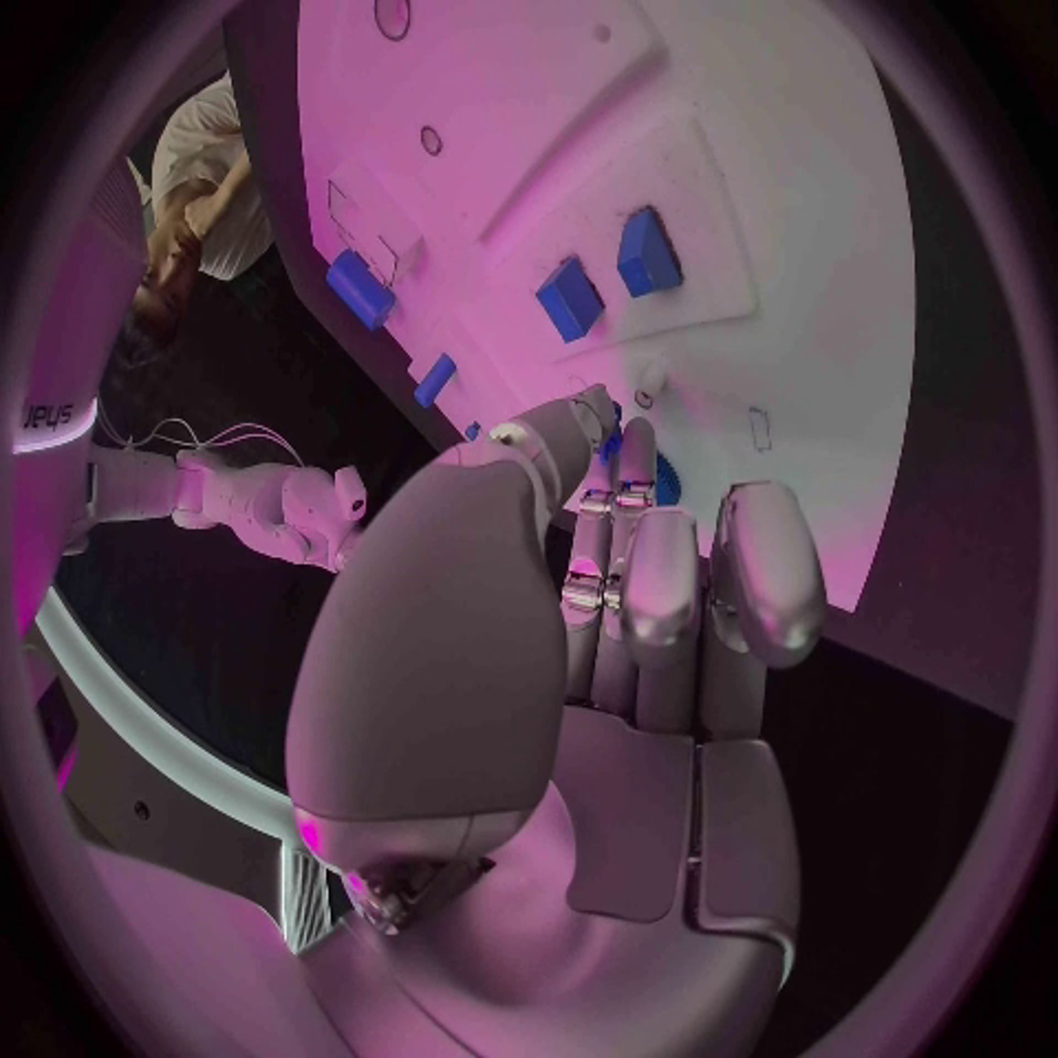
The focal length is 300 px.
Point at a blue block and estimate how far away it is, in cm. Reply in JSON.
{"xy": [567, 296], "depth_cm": 9.6}
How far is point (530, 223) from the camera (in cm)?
10.1
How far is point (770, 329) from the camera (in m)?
0.071
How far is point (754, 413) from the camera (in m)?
0.098
